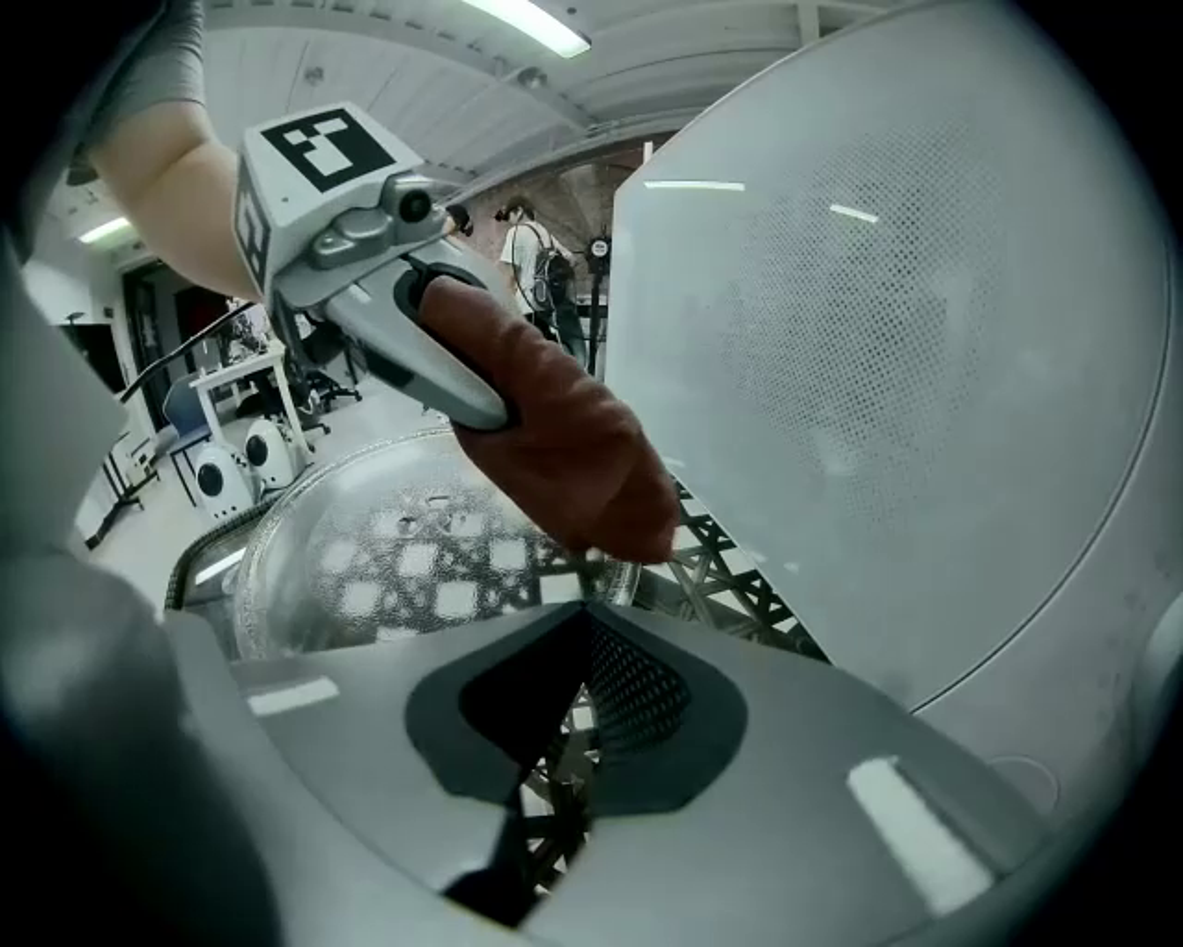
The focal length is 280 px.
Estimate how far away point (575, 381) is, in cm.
12.7
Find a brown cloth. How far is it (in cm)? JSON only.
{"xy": [573, 459], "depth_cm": 13.2}
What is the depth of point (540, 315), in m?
1.783
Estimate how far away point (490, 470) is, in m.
0.144
